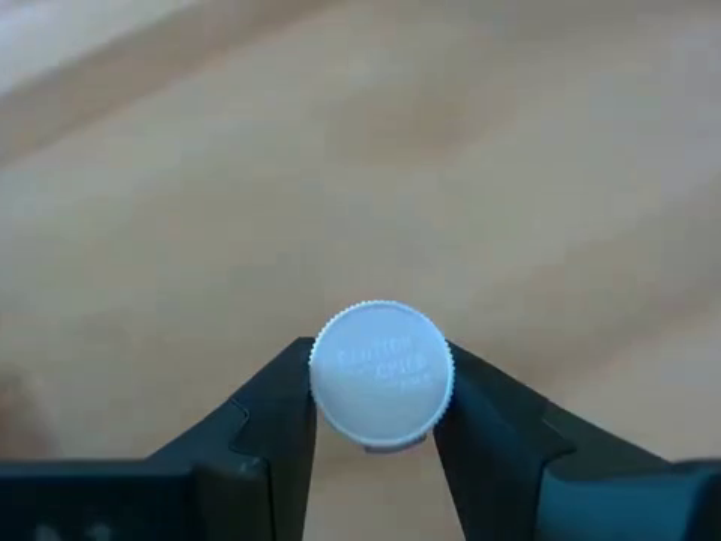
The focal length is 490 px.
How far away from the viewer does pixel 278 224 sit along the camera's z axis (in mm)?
182

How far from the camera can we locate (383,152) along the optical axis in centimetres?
18.7

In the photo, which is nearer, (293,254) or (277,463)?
(277,463)

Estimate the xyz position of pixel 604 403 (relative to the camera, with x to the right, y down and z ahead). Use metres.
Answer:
(0.087, 0.048, 0.179)

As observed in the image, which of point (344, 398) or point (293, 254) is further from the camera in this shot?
point (293, 254)

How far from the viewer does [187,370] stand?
0.174 metres

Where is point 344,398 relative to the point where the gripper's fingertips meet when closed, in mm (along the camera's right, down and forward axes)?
(-6, 2, -26)

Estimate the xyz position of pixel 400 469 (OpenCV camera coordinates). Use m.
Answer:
(0.014, 0.071, 0.173)

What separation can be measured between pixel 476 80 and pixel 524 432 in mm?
160

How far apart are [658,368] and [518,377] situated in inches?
2.00

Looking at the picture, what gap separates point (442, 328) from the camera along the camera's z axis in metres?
0.180

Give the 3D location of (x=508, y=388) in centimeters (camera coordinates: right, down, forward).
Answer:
(2.4, 1.9, 8.1)

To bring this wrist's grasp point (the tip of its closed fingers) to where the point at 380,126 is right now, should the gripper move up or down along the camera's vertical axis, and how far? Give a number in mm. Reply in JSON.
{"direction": "up", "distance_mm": 75}

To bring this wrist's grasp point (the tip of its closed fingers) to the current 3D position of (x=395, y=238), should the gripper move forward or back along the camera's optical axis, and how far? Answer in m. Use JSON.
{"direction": "forward", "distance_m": 0.074}

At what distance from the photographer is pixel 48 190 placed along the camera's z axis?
0.590ft

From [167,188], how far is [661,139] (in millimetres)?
190

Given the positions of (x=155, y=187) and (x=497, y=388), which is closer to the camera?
(x=497, y=388)

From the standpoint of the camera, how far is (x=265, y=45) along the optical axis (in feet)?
0.626

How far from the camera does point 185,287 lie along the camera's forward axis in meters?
0.178

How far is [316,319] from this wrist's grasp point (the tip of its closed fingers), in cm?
7.2

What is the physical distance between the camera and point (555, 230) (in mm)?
187

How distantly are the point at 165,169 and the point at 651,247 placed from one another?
7.30 inches

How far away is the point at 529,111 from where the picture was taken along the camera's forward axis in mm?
192

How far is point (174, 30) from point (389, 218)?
11.5cm
